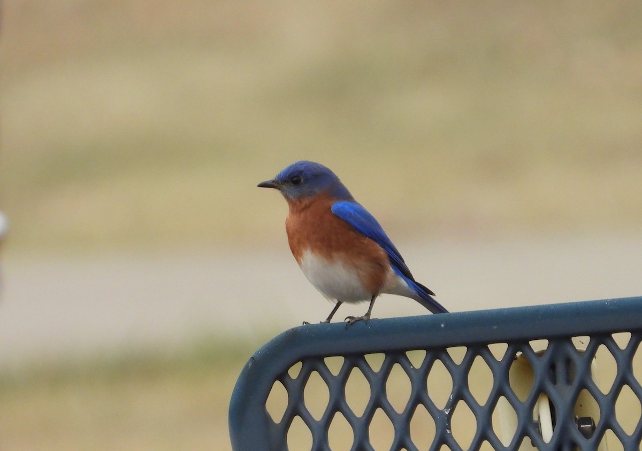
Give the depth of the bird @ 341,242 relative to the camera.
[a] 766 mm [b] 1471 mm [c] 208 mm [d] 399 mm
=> [a]
